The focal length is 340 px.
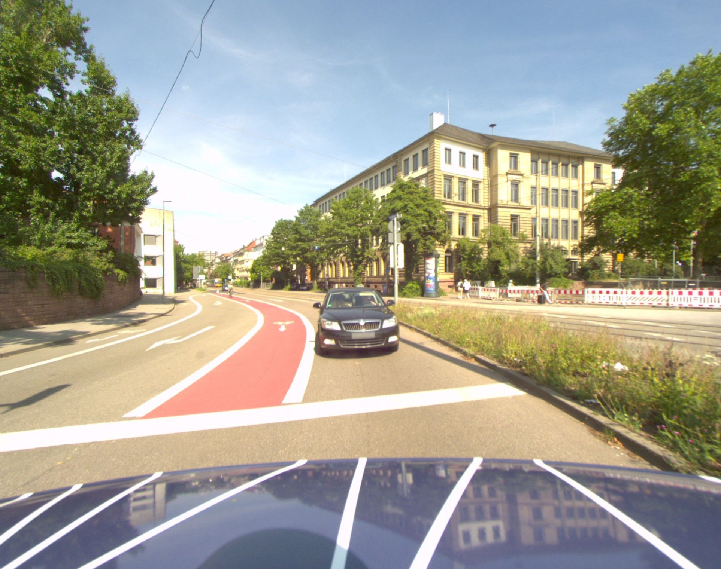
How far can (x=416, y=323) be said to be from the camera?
10.9 meters

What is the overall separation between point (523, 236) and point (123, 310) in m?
36.7

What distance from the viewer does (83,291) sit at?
16025 millimetres

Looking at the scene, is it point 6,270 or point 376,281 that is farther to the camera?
point 376,281

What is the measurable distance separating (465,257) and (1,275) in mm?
38918

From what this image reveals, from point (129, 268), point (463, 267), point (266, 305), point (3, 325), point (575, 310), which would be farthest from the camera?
point (463, 267)

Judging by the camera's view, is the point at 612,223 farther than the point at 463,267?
No

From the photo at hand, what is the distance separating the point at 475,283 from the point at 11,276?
37.2m

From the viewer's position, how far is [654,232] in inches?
1165

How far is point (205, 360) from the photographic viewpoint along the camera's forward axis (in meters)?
7.92

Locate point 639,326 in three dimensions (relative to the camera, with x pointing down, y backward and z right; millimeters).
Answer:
(1508, -12029, 9936)

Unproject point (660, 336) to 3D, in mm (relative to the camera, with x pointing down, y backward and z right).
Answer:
(1540, -10075, 8948)

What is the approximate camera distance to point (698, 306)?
742 inches

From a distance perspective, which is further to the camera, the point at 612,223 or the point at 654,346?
the point at 612,223

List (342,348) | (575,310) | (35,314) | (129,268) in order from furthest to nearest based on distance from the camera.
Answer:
(129,268) > (575,310) > (35,314) > (342,348)

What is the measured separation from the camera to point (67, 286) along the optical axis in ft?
49.0

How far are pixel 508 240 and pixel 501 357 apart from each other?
34347 mm

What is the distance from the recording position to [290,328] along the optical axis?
13061mm

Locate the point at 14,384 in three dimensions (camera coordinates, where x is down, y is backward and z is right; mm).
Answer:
(1879, -6463, -6533)

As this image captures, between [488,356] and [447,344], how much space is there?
1611 mm

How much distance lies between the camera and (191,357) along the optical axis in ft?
26.8

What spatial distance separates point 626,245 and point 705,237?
516 centimetres

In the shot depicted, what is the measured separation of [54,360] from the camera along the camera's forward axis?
8561mm
